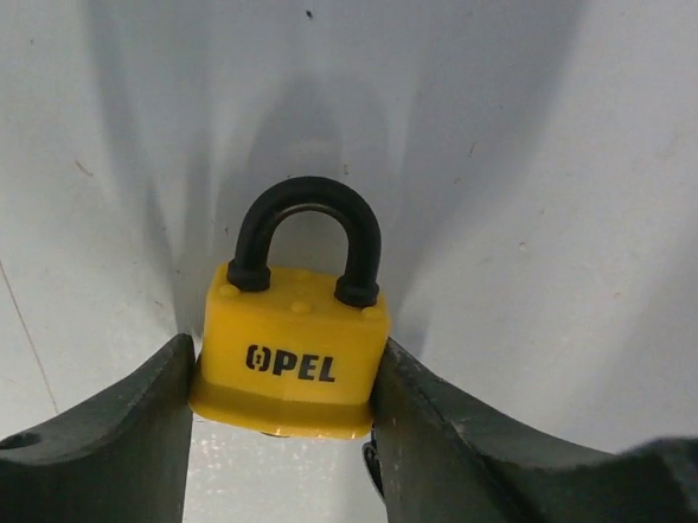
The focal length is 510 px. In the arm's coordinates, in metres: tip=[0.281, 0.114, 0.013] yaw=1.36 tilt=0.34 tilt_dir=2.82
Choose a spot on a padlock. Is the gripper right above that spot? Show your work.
Padlock: at (298, 320)
Going straight down, the gripper lands at: (284, 345)
Gap right in the picture: about 0.003 m
Gap up in the picture: about 0.025 m
Picture right, in the arm's axes = (cos(yaw), sin(yaw)) = (cos(1.36), sin(1.36)) = (0.209, 0.978)
Picture up, in the arm's axes = (-sin(yaw), cos(yaw)) = (-0.978, 0.209)
Move = gap right * picture right + gap up * picture up = 0.003 * (0.209, 0.978) + 0.025 * (-0.978, 0.209) = (-0.024, 0.008) m
Goal = tip + move = (0.281, 0.114) + (-0.024, 0.008) = (0.257, 0.122) m
Distance to move = sqrt((-0.024)^2 + 0.008^2) = 0.025 m
Lined up (within 0.02 m)? 0.025 >= 0.02, so no
